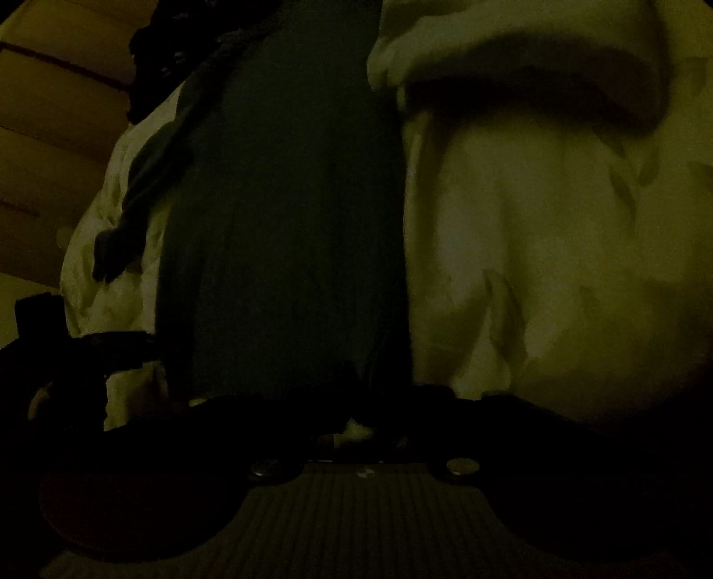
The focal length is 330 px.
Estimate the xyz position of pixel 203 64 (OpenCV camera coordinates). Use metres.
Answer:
(-0.226, -0.316, 0.357)

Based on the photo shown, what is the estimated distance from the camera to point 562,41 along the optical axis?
0.083 m

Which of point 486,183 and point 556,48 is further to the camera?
point 486,183

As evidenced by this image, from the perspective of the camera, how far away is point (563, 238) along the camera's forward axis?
119 millimetres

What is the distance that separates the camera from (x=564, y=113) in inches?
4.62

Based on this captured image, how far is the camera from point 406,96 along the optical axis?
0.530 feet

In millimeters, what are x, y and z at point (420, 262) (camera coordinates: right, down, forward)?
(26, -10, 149)

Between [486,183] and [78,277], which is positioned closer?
[486,183]

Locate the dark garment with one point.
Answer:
(285, 232)

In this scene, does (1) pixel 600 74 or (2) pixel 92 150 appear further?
(2) pixel 92 150

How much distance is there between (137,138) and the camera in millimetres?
454

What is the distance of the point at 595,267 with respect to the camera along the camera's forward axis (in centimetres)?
10.9

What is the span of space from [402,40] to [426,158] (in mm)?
73

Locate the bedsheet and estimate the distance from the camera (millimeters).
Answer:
(557,267), 119 millimeters

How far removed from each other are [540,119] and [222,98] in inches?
14.97

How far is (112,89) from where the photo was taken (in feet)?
3.570

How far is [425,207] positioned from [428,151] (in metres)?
0.030

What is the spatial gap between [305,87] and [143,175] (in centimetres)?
29.1

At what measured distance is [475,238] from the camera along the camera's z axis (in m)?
0.140
